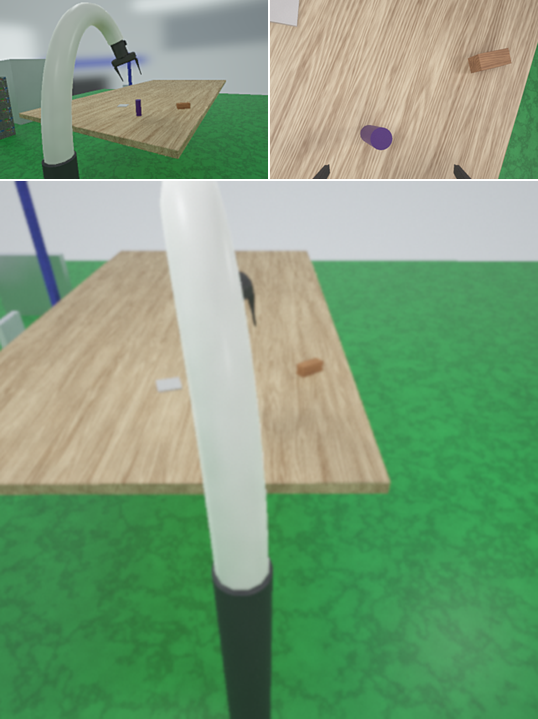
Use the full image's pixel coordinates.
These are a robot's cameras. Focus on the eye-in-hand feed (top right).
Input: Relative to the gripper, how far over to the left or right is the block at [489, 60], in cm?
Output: About 18.0 cm to the right, I think.
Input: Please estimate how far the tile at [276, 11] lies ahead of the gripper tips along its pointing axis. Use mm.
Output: I'd say 192 mm.
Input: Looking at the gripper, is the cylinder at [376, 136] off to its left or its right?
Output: Hmm, left.
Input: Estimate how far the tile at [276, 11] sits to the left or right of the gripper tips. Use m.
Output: 0.170 m to the left, more or less.
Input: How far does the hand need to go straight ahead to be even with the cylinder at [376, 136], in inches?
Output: Looks like 4.4 in.
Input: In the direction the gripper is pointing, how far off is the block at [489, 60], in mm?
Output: Close to 258 mm.
